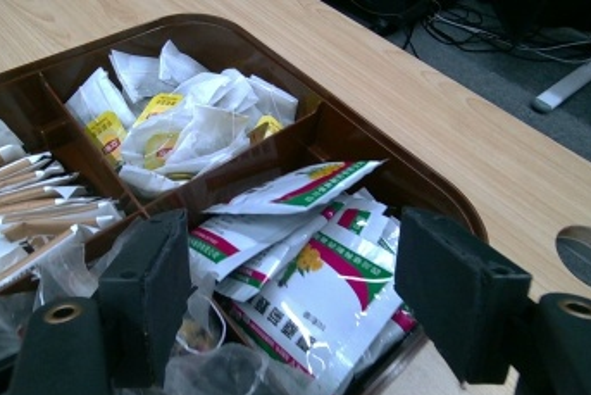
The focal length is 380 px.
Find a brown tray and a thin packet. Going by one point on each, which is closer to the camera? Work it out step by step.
Brown tray: pixel (24, 94), depth ≈ 22.9 cm
Thin packet: pixel (304, 190), depth ≈ 19.7 cm
Compare the depths: 19.7 < 22.9
Closer to the camera: thin packet
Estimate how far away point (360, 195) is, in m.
0.22
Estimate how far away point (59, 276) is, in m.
0.16
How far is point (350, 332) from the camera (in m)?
0.16
